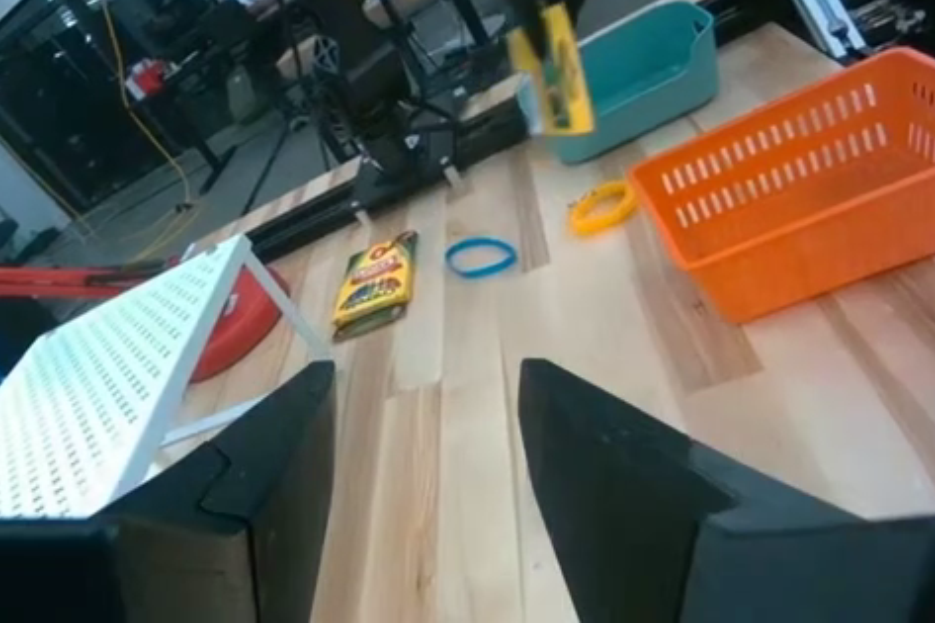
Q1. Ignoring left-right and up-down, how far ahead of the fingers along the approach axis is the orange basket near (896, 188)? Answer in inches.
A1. 6.8 in.

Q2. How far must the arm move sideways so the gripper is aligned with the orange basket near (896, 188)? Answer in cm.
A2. Should be 21.3 cm to the right.

